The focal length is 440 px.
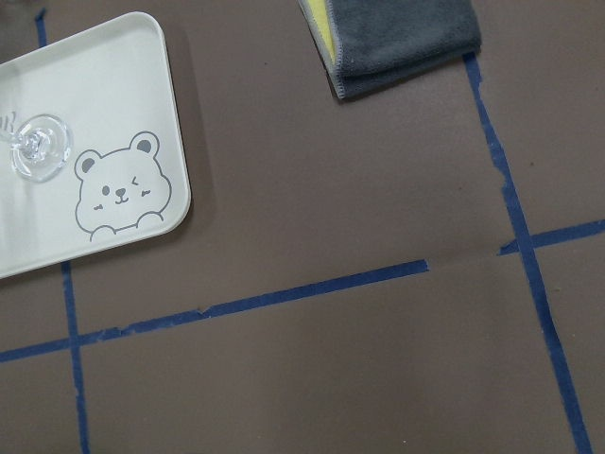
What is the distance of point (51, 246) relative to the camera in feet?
1.382

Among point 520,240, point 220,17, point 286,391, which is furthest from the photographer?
point 220,17

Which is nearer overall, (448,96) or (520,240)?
(520,240)

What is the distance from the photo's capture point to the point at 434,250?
339 mm

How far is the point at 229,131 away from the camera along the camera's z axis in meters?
0.396

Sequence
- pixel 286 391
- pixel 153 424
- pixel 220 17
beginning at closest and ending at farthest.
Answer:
pixel 286 391 < pixel 153 424 < pixel 220 17

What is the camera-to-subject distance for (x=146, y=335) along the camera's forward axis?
38.8 cm

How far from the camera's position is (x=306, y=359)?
351mm

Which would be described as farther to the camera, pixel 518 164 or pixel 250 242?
pixel 250 242

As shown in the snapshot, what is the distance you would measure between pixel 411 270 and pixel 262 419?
16.9 cm

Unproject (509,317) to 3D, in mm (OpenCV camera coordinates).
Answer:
(151, 67, 320)

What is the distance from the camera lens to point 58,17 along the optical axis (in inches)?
18.21

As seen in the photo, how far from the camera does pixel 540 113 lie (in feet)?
1.098

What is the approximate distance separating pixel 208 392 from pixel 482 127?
0.311 metres

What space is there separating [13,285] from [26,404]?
0.374ft

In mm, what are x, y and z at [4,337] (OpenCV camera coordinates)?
(-291, 108, 423)

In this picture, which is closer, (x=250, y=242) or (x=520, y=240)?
(x=520, y=240)

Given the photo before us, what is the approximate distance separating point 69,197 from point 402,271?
0.323m

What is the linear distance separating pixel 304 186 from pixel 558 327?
0.218 metres

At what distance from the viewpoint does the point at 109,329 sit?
397 mm

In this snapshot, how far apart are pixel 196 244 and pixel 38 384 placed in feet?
0.664

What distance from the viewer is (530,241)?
0.324m

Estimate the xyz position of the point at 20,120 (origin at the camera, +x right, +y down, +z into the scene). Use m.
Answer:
(-0.295, -0.109, 0.453)
